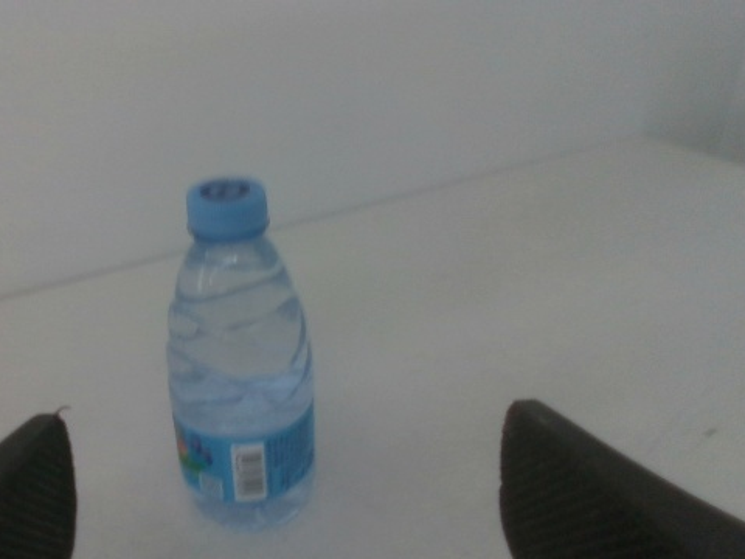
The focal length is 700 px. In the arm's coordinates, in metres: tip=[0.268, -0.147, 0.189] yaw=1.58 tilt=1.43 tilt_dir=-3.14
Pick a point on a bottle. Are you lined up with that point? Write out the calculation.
Bottle: pixel (239, 480)
Spot straight below the gripper: below the picture
Offset right in the picture ≈ -0.017 m
Offset up in the picture ≈ 0.134 m
Picture right, in the arm's axes = (cos(yaw), sin(yaw)) = (cos(1.58), sin(1.58)) = (-0.009, 1.000)
Picture up, in the arm's axes = (-sin(yaw), cos(yaw)) = (-1.000, -0.009)
Move = offset right × picture right + offset up × picture up = -0.017 × (-0.009, 1.000) + 0.134 × (-1.000, -0.009) = (-0.134, -0.018) m
Goal = tip + move = (0.268, -0.147) + (-0.134, -0.018) = (0.134, -0.165) m
Length of the move = √((-0.134)² + (-0.018)²) = 0.135 m
Lined up (within 0.02 m)? 0.135 ≥ 0.02, so no
